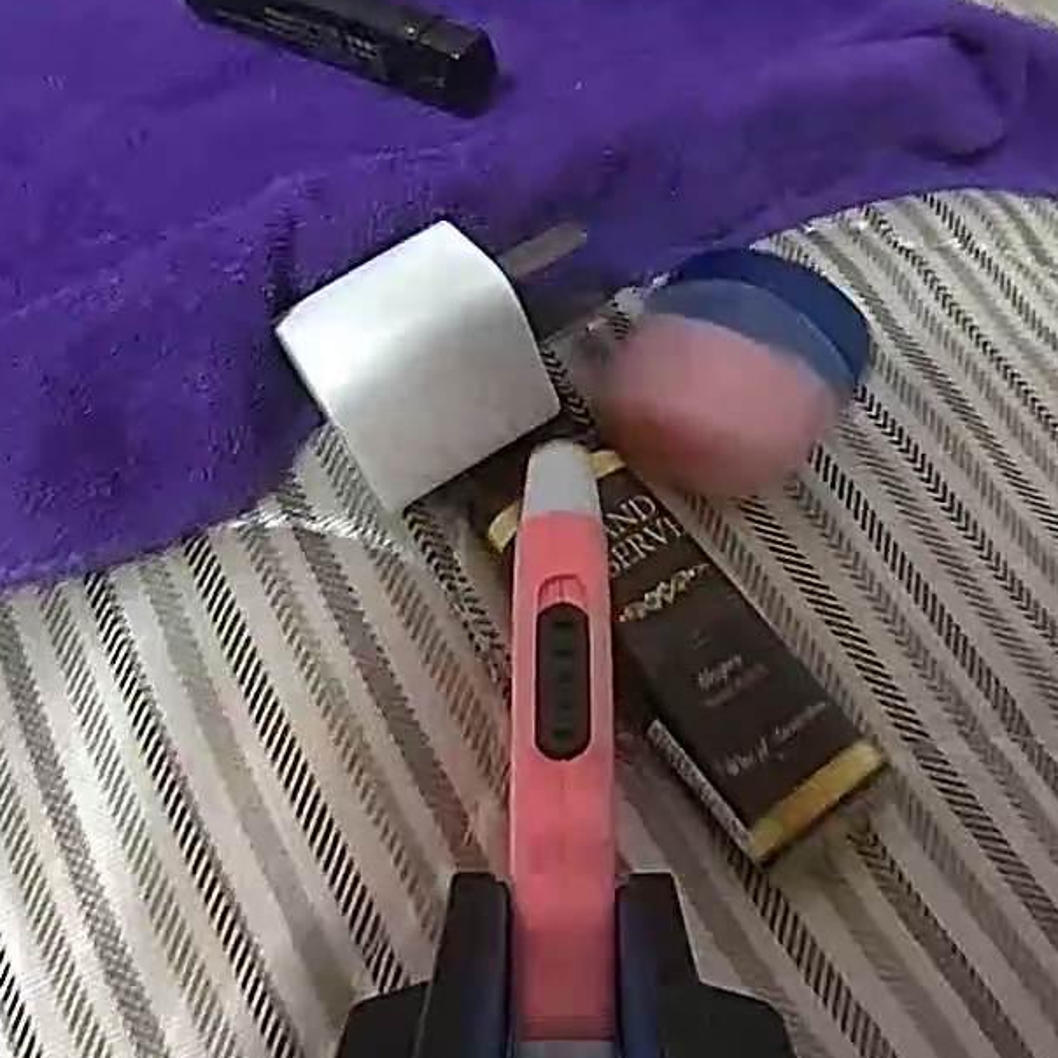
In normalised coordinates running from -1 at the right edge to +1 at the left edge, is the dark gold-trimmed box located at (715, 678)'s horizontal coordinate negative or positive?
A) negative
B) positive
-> A
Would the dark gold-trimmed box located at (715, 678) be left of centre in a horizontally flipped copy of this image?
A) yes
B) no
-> A
